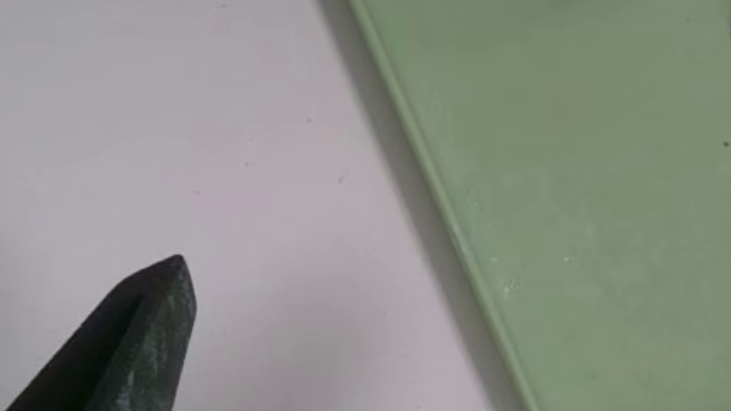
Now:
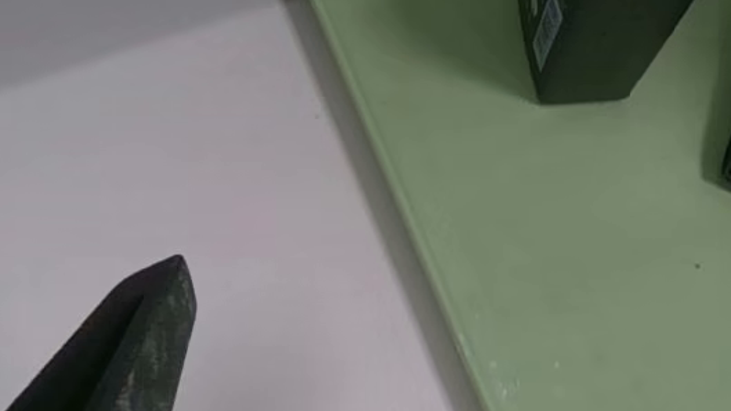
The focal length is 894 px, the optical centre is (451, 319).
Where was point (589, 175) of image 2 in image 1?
[603, 41]
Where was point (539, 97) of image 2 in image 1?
out of view
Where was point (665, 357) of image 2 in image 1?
[686, 250]
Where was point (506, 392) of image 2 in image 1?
[508, 291]
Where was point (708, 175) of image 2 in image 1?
out of view
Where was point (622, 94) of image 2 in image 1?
out of view
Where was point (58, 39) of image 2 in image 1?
out of view
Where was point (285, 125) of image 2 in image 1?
out of view
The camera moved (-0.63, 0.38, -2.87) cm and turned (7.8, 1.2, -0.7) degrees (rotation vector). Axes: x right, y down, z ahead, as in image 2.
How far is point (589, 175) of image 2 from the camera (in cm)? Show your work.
Match in image 1: (603, 41)
Lens distortion: small
Corrected for the turn = (603, 41) rotated by (-7.8, -1.2, 0.7) degrees = (582, 172)
Parallax in x = 582 - 589 = -7 px, too small to triangulate
Estimated depth: about 30.0 cm
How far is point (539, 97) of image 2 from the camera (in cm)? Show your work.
Match in image 1: out of view, so can't triangulate
Estimated depth: about 30.2 cm
